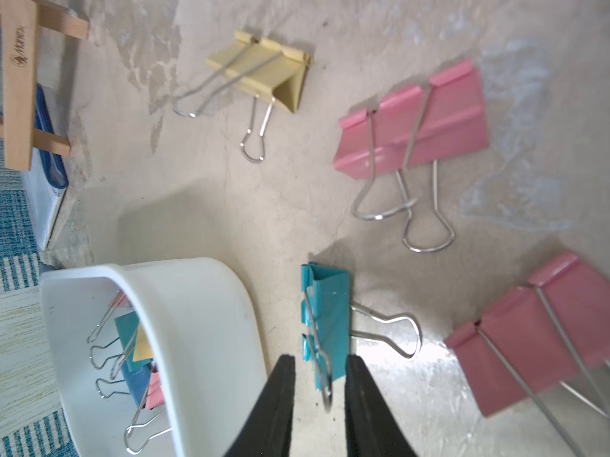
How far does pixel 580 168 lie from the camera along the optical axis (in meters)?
0.074

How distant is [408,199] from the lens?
10.6 centimetres

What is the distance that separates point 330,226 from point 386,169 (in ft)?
0.136

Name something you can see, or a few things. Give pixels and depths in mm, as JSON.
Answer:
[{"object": "teal clip", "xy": [328, 317], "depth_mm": 117}, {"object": "yellow clip", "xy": [263, 71], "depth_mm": 122}]

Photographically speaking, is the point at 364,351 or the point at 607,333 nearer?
the point at 607,333

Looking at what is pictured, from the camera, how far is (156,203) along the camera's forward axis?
237 mm

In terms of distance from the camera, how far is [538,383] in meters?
0.072

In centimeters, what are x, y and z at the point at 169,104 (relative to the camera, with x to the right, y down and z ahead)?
(-10.4, -9.0, 20.4)

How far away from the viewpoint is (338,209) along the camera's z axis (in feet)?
0.415

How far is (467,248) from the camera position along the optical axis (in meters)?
0.095

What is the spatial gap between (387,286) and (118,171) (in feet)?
0.949

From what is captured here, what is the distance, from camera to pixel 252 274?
0.563 ft

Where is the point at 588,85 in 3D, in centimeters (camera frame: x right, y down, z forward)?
(8.4, -3.9, 7.1)

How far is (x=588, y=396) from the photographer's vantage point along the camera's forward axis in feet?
0.263

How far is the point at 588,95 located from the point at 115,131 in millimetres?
340

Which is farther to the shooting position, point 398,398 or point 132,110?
point 132,110

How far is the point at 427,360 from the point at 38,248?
33.19 inches

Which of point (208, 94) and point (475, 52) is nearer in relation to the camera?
point (475, 52)
